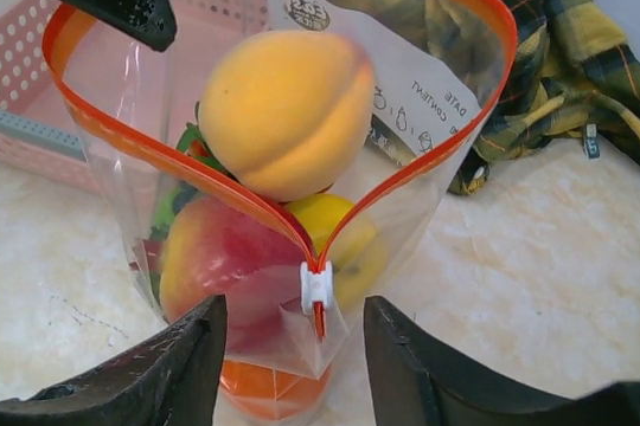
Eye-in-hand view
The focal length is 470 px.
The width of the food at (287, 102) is 8 cm.
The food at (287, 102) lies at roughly 19 cm from the camera.
